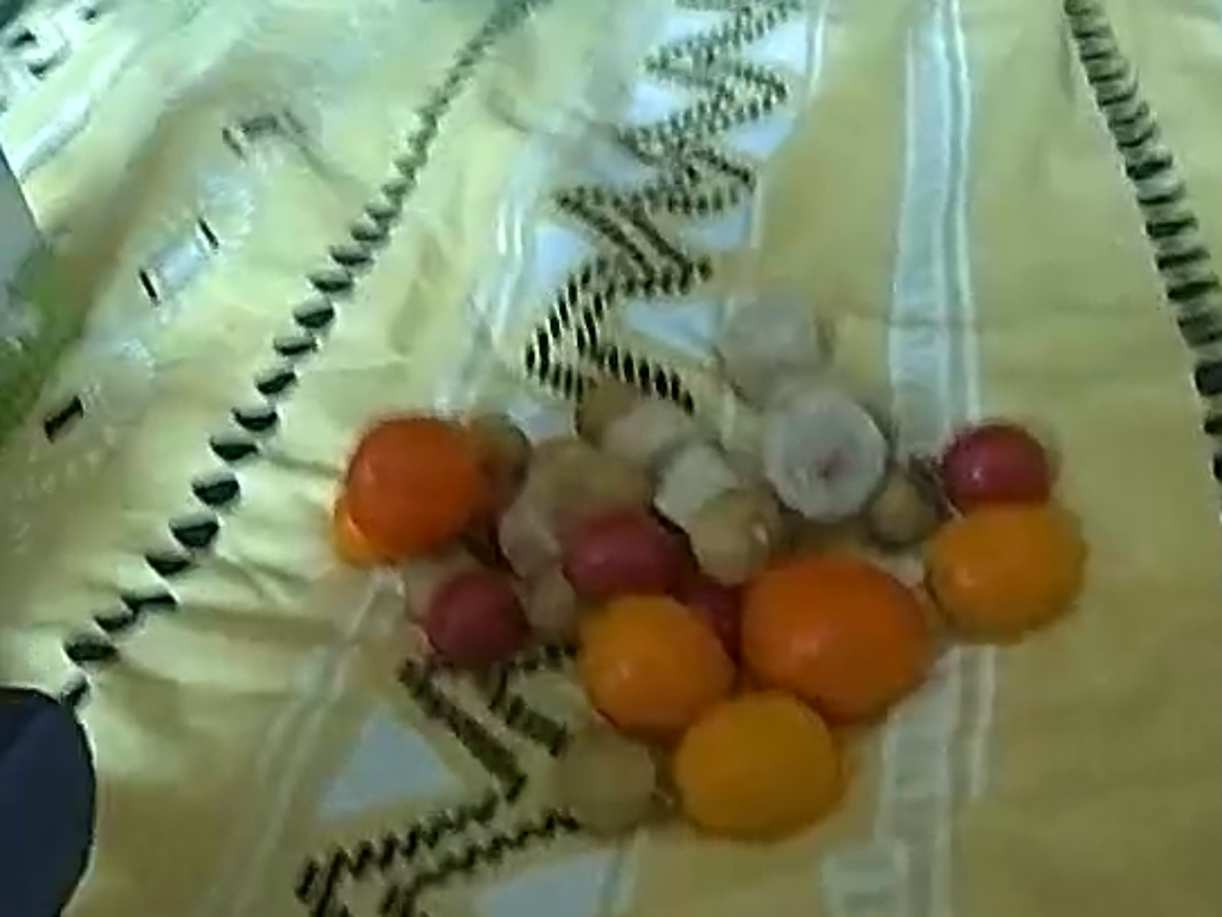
Left/right direction to push the red fruit located at (x=989, y=464) to the small orange located at (x=753, y=769): left.
In image terms, the vertical direction the red fruit located at (x=989, y=464) must move to reach the small orange located at (x=753, y=769) is down.
The position of the small orange located at (x=753, y=769), relative to the bigger orange located at (x=841, y=637) in the camera's left/right, up/down and forward/back directions, is 22 mm left, 27 mm down and 18 mm back.
